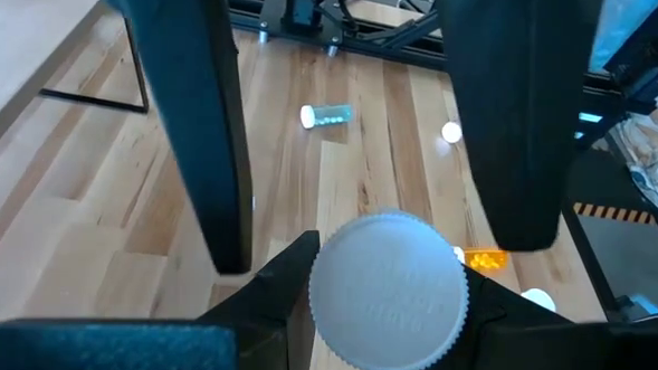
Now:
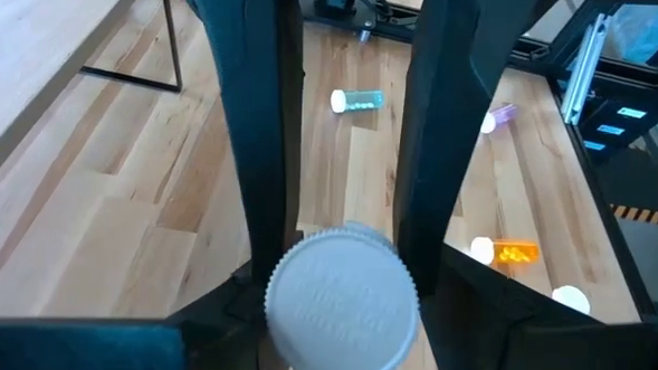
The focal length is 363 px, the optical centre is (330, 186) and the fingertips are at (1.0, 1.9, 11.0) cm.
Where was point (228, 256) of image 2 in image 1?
[198, 279]
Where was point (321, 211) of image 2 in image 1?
[293, 228]
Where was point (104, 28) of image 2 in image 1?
[67, 47]
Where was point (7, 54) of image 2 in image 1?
out of view
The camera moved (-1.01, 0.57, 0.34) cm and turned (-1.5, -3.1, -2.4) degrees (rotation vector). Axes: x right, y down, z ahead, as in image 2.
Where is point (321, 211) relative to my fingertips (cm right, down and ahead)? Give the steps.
In image 1: (293, 228)
Lens distortion: small
Corrected for the turn = (293, 228) rotated by (1.5, 3.1, 2.4) degrees = (311, 217)
Parallax in x = 311 - 321 = -10 px
Pixels from centre = 311 - 330 = -19 px
Depth = (focal length * move right - pixels from centre * move ahead) / parallax = (363 * (-1.01) - (-19) * 0.34) / (-10) = (-366.63 - (-6.46)) / (-10) = -360.17 / (-10) = 36.0 cm
Right of the camera = (x - centre x) * depth / focal length = (321 - 330) * 36.0 / 363 = -0.9 cm
Down from the camera = (y - centre y) * depth / focal length = (211 - 186) * 36.0 / 363 = 2.5 cm
Offset = (right, down, depth) - fingertips = (-0.9, 2.5, 36.0) - (1.0, 1.9, 11.0) = (-1.9, 0.6, 25.0) cm
If I closed now, would that point be between the fingertips? no
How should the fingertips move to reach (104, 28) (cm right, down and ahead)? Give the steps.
In image 1: (67, 47)
Lens distortion: small
Corrected for the turn = (67, 47) rotated by (1.5, 3.1, 2.4) degrees = (99, 31)
Parallax in x = 99 - 104 = -5 px, too small to triangulate
Depth ~ 25.0 cm
Right of the camera ~ -15.8 cm
Down from the camera ~ -11.0 cm
Offset = (right, down, depth) - fingertips = (-15.8, -11.0, 25.0) - (1.0, 1.9, 11.0) = (-16.8, -12.9, 14.0) cm
If I closed now, would that point be between the fingertips? no
